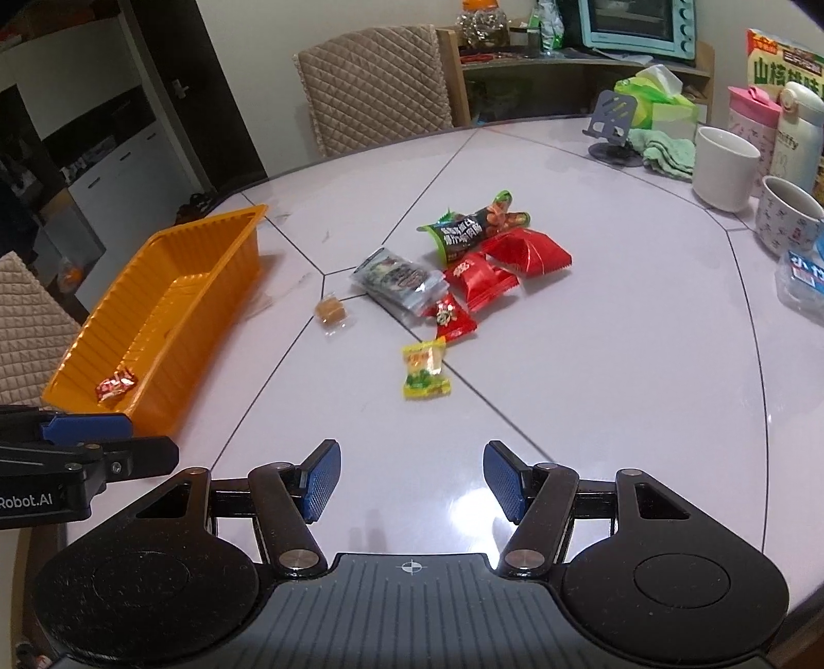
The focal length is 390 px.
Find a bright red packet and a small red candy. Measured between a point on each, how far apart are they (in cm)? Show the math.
Bright red packet: at (530, 251), depth ≈ 29.0 cm
Small red candy: at (456, 323), depth ≈ 28.1 cm
Gap in the image plane ≈ 8.6 cm
Depth gap = 29.0 − 28.1 = 0.9 cm
Distance = √(gap in the image plane² + depth gap²) = √(8.6² + 0.9²) = 8.6 cm
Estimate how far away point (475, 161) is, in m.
0.482
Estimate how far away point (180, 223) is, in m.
2.359
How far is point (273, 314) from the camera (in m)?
0.358
